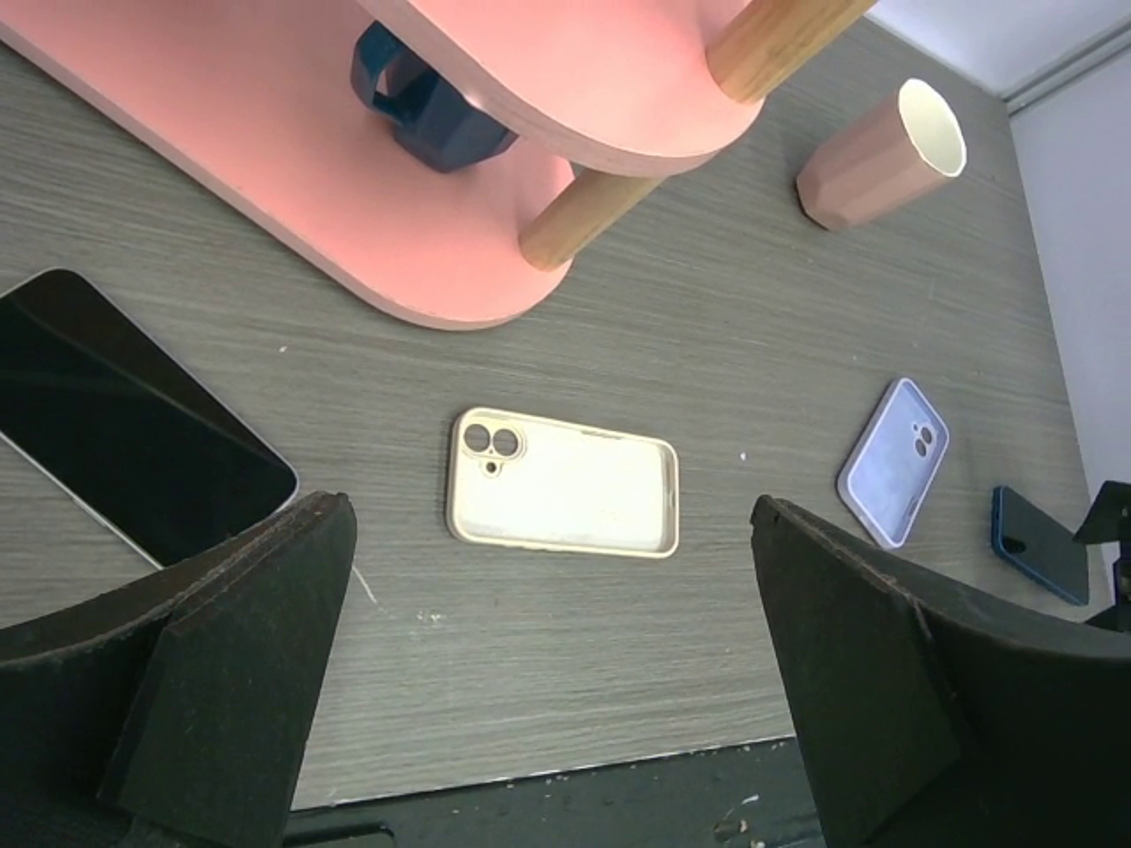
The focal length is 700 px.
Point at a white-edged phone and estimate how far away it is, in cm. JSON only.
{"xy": [124, 424], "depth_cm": 30.6}
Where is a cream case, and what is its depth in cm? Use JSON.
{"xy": [568, 488], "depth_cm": 41.5}
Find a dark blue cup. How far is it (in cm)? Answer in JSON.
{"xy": [425, 106], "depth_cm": 33.4}
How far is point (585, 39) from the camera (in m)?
0.23
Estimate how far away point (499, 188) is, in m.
0.40
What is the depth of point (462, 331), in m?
0.40
